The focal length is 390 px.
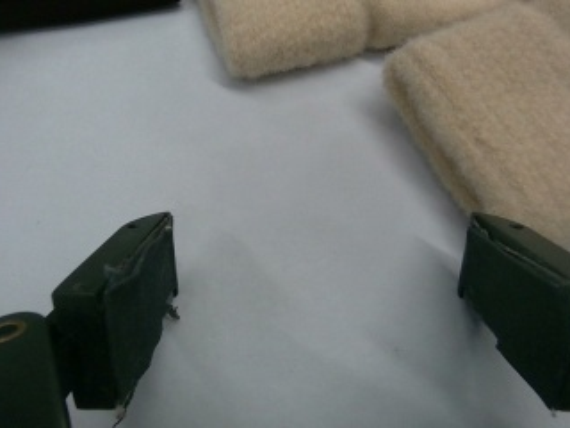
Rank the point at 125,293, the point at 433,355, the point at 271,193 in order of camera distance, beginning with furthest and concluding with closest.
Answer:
the point at 271,193
the point at 433,355
the point at 125,293

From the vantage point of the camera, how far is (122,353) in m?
0.065

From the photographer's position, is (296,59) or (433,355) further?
(296,59)

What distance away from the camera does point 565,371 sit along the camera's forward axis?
0.062 meters

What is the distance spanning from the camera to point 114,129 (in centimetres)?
13.7

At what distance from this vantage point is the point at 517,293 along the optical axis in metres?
0.072

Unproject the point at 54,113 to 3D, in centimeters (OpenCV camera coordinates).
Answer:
(-8.4, -3.7, 14.1)

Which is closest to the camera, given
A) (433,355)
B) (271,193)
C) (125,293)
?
(125,293)

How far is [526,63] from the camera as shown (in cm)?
11.5

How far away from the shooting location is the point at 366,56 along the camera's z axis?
154mm

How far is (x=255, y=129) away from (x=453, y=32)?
0.071 meters

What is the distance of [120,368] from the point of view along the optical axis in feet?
0.210

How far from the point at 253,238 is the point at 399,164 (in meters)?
0.055

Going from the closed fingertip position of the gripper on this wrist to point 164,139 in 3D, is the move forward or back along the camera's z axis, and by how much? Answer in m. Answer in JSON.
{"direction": "forward", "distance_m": 0.023}

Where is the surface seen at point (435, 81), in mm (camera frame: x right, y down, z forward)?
(45, -40, 115)

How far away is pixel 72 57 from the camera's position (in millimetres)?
154

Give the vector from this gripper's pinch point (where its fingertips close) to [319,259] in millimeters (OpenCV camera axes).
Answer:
(1, 7, 2)

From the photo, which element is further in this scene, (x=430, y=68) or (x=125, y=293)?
(x=430, y=68)

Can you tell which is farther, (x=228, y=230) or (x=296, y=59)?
(x=296, y=59)

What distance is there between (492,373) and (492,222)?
1.73 inches

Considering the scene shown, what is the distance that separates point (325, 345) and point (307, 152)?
0.063 m

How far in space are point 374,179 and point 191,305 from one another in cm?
7.0

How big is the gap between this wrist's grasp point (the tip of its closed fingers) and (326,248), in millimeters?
6

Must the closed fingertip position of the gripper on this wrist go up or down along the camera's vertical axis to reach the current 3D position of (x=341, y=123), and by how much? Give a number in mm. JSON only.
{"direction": "up", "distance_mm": 39}

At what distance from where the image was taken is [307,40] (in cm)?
14.0

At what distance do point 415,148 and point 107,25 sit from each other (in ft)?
0.449

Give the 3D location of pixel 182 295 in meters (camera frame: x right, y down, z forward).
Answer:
(-0.029, 0.023, 0.108)
